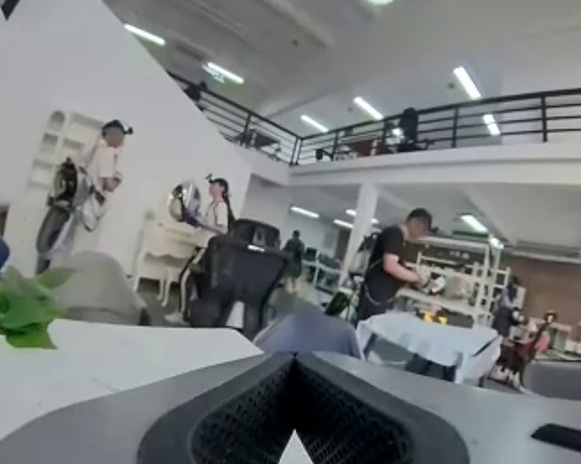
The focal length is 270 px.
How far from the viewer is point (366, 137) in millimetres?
4482

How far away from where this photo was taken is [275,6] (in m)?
3.994

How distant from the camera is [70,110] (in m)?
2.289

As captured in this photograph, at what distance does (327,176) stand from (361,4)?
10.722 feet

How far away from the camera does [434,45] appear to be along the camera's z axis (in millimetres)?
3521

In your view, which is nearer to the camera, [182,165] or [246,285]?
[246,285]

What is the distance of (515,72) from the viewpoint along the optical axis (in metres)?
2.794

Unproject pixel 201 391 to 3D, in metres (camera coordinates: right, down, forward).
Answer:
(-0.026, 0.048, 0.073)

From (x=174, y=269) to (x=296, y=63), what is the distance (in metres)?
4.990

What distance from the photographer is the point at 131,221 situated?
2.880 meters

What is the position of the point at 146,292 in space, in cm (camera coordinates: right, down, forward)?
(-163.0, 70.2, 282.5)

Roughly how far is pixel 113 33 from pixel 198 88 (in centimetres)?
191.4

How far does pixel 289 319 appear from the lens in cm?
104.9

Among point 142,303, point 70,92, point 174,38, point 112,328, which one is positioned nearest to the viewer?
point 112,328

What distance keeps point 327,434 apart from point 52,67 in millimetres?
3746

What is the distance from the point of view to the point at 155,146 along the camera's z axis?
296.7 cm

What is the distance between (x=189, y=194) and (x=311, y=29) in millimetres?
3949

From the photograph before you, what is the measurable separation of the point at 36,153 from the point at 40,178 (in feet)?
0.888

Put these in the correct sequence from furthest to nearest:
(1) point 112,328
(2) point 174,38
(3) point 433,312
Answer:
(2) point 174,38, (3) point 433,312, (1) point 112,328

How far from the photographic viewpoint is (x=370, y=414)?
68mm

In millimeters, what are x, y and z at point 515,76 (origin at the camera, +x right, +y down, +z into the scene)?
(3144, -2136, 2804)

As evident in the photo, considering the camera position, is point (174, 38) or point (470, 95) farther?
point (174, 38)

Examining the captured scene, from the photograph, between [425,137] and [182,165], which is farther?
[425,137]
